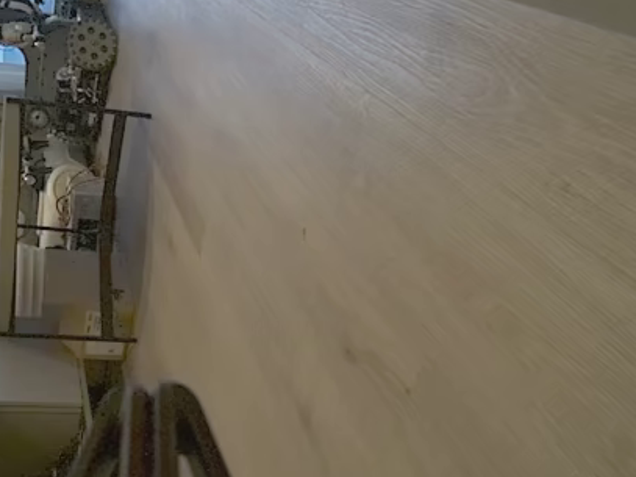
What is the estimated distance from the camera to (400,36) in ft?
3.30

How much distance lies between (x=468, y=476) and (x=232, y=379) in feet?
2.56

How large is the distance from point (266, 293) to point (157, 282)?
87.4 centimetres

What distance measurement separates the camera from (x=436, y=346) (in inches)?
35.29

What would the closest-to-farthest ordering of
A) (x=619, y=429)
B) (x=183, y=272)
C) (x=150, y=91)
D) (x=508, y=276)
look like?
(x=619, y=429) < (x=508, y=276) < (x=183, y=272) < (x=150, y=91)

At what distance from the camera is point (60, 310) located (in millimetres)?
2321

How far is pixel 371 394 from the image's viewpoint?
3.364ft

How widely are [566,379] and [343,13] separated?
0.65 m

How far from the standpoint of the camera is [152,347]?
219.0cm

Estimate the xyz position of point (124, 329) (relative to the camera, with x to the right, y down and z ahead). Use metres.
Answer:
(-0.627, 0.298, 2.455)

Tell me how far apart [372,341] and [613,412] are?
1.309 ft

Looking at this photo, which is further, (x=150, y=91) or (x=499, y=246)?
(x=150, y=91)

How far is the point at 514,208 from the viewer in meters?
0.79

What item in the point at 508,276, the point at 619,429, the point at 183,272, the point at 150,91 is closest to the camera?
the point at 619,429

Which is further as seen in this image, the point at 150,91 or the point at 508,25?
the point at 150,91

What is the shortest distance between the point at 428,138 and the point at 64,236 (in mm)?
1999

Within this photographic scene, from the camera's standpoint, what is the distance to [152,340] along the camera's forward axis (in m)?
2.19

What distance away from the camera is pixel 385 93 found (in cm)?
103.8

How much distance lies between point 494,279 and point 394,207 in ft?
0.72

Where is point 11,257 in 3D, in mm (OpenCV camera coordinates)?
(-925, 55, 2228)

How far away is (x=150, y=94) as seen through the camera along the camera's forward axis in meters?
2.40

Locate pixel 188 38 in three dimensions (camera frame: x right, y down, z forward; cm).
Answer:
(-33.6, -51.7, 200.9)

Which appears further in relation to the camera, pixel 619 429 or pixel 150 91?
pixel 150 91
